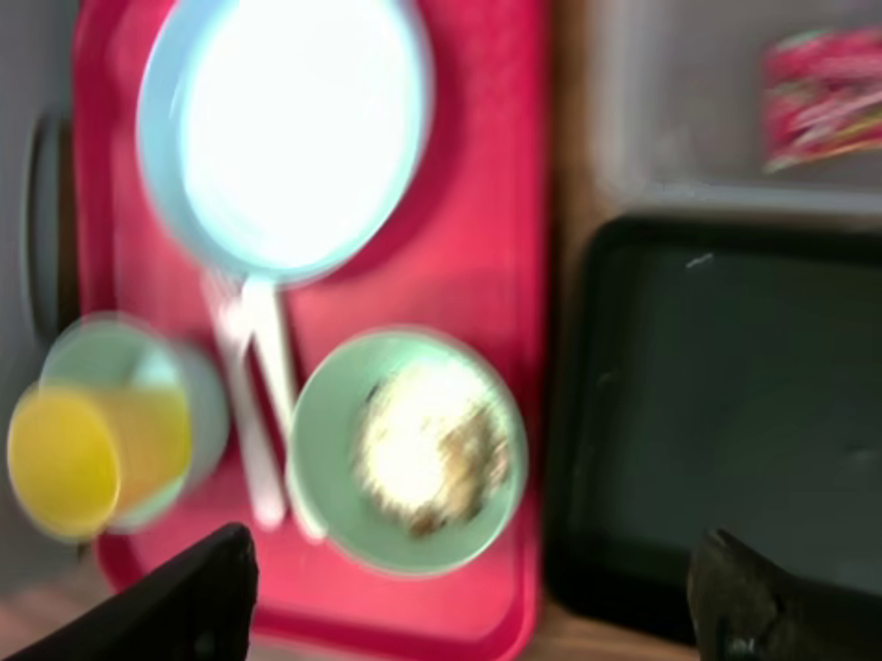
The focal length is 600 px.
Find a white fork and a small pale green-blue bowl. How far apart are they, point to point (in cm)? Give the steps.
White fork: pixel (223, 294), depth ≈ 36.4 cm
Small pale green-blue bowl: pixel (372, 537), depth ≈ 31.2 cm
Difference across the image ≈ 16.3 cm
Depth difference = 36.4 - 31.2 = 5.2 cm
Total distance = √(difference across the image² + depth difference²) = √(16.3² + 5.2²) = 17.1 cm
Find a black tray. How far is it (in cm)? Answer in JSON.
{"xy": [814, 387], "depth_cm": 27.2}
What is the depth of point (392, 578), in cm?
34.6
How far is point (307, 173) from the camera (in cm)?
34.5
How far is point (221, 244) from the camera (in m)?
0.357
